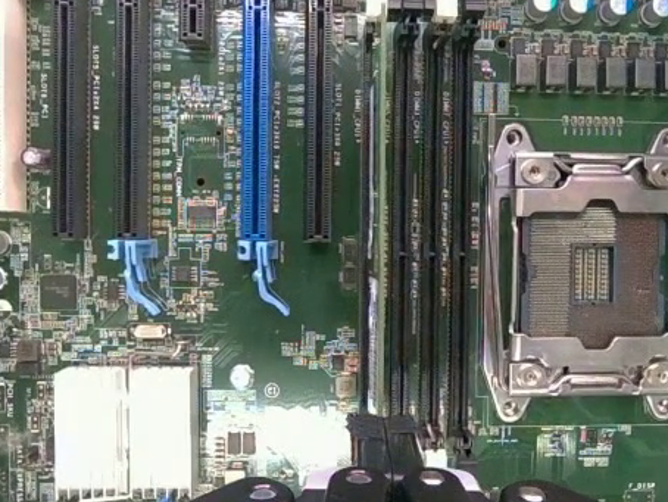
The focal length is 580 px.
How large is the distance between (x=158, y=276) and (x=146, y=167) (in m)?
0.04

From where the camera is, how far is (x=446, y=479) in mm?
108

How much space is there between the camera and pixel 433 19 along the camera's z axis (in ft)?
0.60

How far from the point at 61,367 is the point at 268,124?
0.353ft

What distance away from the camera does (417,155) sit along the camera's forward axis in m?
0.20

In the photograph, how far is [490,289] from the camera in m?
0.20

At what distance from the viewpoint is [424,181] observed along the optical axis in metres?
0.20

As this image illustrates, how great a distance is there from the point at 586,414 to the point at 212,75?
17.5 cm

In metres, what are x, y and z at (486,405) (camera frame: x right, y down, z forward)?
(0.053, 0.054, 0.200)

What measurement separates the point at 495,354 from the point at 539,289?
2.7 cm

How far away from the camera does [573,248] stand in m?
0.20

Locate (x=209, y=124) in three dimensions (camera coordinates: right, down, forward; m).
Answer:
(-0.042, -0.043, 0.197)

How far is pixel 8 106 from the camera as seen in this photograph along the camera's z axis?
0.18 meters

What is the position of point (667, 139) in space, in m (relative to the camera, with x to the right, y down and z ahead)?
(0.118, -0.040, 0.199)

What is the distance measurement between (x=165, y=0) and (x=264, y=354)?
12.4 centimetres

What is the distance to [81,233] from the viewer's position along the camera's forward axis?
0.19 m

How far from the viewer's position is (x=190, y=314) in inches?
7.81

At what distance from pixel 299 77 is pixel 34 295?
0.379 feet
